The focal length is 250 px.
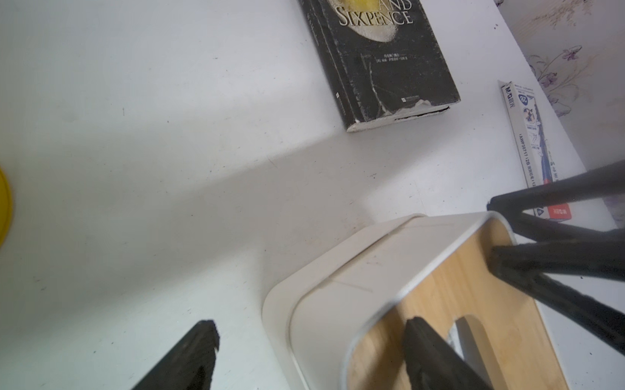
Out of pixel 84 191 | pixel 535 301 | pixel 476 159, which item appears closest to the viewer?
pixel 535 301

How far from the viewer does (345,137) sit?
238 millimetres

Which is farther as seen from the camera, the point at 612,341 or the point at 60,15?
the point at 60,15

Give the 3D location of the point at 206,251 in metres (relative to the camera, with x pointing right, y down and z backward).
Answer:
(-0.071, 0.035, -0.173)

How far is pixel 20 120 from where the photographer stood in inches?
5.86

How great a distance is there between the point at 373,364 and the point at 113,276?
15.2 centimetres

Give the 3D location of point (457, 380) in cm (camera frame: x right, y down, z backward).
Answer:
(3.7, 4.4, -6.6)

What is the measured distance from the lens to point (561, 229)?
0.137 m

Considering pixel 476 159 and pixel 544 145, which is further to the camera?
pixel 544 145

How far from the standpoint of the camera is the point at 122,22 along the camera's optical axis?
183 millimetres

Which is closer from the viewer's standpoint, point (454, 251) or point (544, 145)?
point (454, 251)

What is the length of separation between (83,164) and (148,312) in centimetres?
9.4

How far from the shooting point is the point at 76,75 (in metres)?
0.165

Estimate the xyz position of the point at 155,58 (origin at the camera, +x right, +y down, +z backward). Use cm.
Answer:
(-11.7, -9.6, -18.7)

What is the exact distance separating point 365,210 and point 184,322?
157 millimetres

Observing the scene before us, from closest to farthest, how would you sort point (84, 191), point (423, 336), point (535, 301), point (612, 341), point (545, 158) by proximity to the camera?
point (423, 336), point (612, 341), point (535, 301), point (84, 191), point (545, 158)

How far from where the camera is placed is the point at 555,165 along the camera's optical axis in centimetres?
37.5

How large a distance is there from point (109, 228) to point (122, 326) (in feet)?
0.178

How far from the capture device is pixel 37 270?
5.46 inches

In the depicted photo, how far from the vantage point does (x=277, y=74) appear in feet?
0.735

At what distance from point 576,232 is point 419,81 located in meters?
0.187

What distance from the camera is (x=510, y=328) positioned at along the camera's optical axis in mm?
120

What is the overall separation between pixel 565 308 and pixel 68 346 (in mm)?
242
